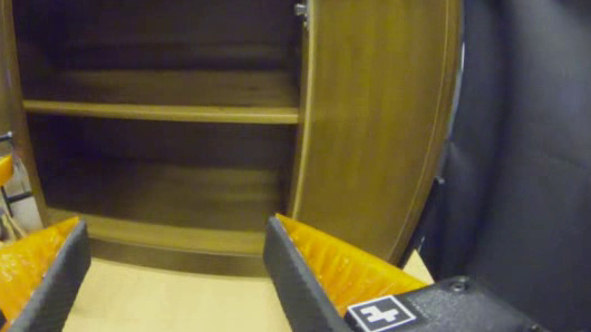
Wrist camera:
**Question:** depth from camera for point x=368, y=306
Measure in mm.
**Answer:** 93 millimeters.

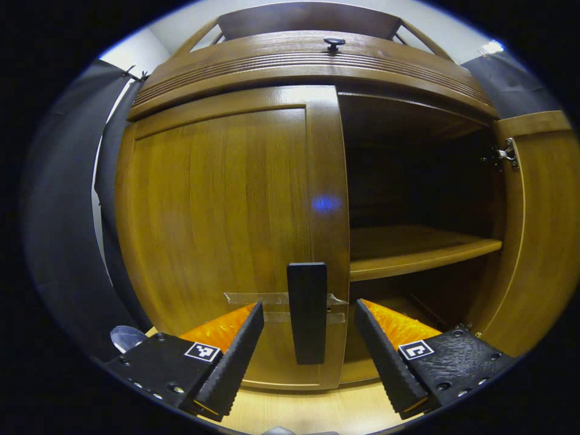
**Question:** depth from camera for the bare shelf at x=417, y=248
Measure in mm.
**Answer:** 220 millimeters.

